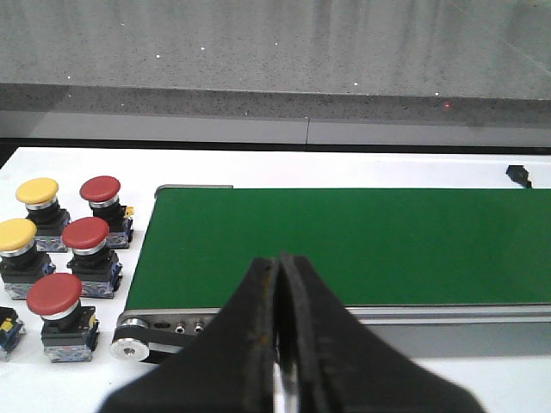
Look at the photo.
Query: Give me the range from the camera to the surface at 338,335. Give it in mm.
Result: 75 mm
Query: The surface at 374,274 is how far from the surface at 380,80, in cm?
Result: 35 cm
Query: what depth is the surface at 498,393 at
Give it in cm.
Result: 34 cm
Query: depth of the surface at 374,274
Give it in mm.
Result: 351 mm
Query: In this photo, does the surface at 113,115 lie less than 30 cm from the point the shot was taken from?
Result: no
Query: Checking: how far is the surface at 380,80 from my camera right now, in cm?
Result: 61 cm
